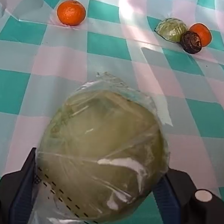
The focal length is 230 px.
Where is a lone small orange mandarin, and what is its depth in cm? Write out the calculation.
Location: (71, 13)
Endpoints: (56, 13), (86, 13)
Size in pixels = 86 − 56 = 30 px
Actual size ≈ 4.2 cm
Depth = focal length × actual size ÷ size in pixels = 230 × 4.2 ÷ 30 = 32.2 cm
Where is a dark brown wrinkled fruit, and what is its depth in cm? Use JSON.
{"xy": [191, 42], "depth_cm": 33.4}
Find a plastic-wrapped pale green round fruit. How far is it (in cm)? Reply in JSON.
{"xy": [103, 154], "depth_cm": 8.9}
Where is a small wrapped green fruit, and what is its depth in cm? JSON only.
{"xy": [171, 29], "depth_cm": 35.4}
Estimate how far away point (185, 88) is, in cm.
26.7
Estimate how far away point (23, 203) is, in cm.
8.1
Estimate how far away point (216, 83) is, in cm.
29.8
